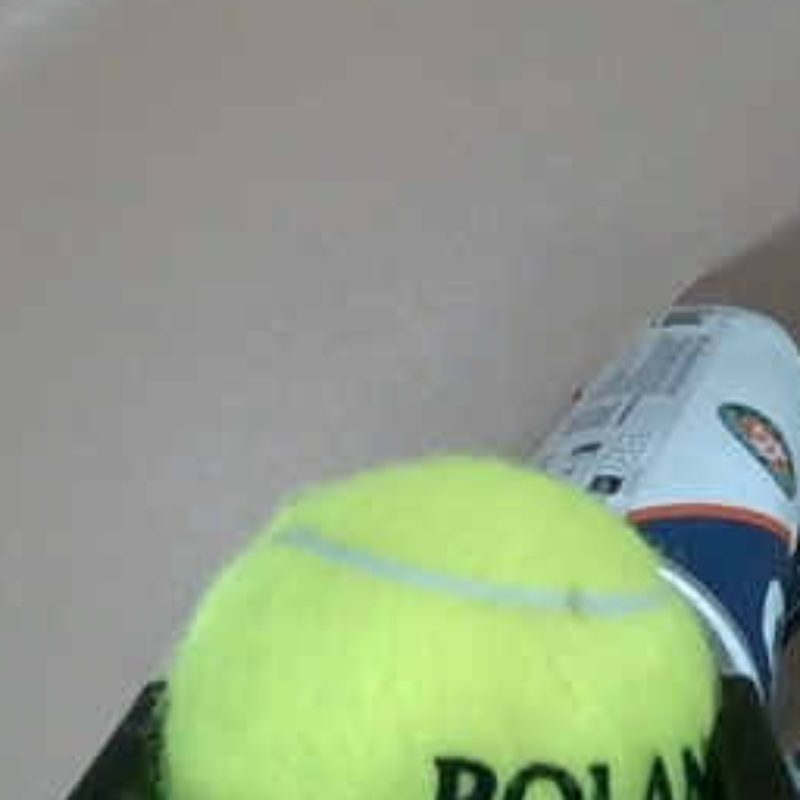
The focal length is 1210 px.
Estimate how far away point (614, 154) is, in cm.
41.4
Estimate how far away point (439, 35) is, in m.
0.423
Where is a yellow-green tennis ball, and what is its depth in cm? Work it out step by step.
Position in the image: (442, 710)
Endpoints: (164, 745), (704, 745)
Size in the image = 704 − 164 = 540 px
Real size ≈ 5.9 cm
Distance from the camera = focal length × real size ÷ size in the image = 1210 × 5.9 ÷ 540 = 13.2 cm
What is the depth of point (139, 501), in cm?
50.3
